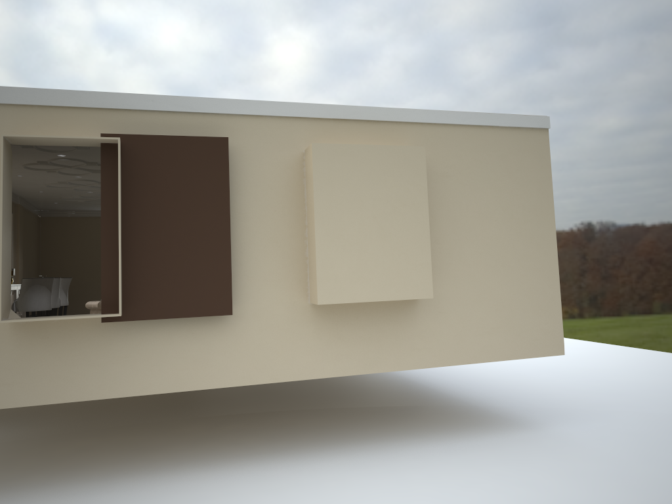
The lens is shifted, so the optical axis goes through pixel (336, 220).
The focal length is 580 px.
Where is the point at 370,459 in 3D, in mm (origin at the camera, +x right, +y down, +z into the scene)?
(299, 2068, 5045)

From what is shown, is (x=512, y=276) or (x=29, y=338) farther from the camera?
(x=512, y=276)

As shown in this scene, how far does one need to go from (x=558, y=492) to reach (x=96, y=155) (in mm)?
5949

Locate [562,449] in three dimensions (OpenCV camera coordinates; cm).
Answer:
(198, 200, 509)

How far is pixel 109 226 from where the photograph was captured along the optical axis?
4.52 metres

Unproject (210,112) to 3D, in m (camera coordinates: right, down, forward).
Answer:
(-1.07, -0.92, 4.95)

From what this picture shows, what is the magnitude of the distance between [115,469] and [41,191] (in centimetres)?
600

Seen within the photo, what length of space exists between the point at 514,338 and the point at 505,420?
109 cm

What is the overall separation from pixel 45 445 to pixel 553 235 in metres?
5.54

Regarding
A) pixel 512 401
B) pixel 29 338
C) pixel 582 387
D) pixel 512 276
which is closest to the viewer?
pixel 29 338

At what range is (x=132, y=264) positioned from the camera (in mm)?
4541

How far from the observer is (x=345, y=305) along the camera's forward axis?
5.15 metres

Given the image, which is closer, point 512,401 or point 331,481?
point 331,481

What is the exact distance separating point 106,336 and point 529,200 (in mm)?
4095

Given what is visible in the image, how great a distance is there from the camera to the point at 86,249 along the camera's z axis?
40.7 ft

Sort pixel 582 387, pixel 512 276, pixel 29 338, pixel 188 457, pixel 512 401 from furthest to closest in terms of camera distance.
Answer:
1. pixel 582 387
2. pixel 512 401
3. pixel 512 276
4. pixel 188 457
5. pixel 29 338

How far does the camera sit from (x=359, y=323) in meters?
5.17

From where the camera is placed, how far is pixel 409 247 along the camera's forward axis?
5.08 m

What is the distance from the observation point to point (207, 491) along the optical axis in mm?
4425

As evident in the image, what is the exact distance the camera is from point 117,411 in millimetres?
7256

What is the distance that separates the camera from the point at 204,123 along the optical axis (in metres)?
4.94

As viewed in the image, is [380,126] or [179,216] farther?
[380,126]

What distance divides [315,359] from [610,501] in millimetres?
2415
